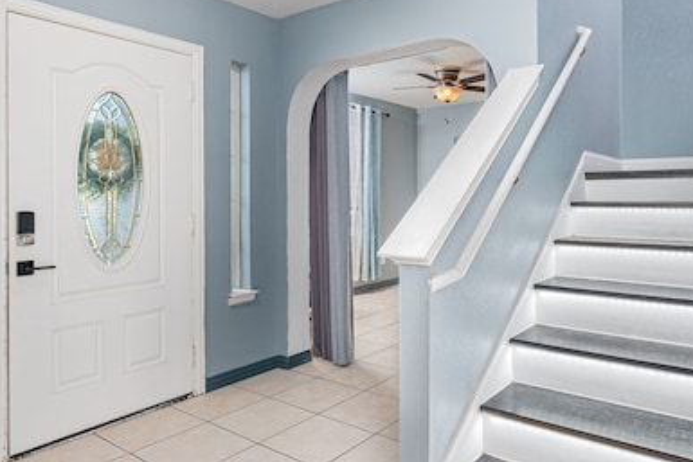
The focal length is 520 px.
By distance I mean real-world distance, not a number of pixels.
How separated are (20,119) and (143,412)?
1672 mm

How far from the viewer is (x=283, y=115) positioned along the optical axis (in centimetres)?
372

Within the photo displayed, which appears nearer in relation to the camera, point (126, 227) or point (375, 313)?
point (126, 227)

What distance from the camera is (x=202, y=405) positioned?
3.24 m

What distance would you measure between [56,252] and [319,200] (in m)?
1.81

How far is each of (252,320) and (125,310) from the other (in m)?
0.89

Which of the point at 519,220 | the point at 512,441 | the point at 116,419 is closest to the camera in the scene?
the point at 512,441

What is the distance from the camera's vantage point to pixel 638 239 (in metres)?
2.43

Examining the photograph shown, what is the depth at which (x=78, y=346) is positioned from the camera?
9.37ft

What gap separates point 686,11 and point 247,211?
341cm

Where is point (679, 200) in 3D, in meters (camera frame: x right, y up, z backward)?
(1.77, 0.16, -2.60)

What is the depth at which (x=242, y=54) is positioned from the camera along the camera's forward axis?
348 cm

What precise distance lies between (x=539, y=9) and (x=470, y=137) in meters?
0.93

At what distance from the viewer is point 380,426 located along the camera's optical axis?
112 inches

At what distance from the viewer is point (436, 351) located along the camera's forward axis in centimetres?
174

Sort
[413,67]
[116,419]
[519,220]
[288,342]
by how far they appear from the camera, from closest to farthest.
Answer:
[519,220] → [116,419] → [288,342] → [413,67]

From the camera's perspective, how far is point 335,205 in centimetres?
403

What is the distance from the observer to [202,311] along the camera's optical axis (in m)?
3.36

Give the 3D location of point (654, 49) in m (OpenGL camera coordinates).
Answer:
(2.27, 1.34, -3.56)

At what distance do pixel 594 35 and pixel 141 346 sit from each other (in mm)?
3297

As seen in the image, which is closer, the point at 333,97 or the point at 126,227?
the point at 126,227

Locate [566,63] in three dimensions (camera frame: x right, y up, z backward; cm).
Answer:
(117, 89, -262)

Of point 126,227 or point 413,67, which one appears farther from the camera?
point 413,67
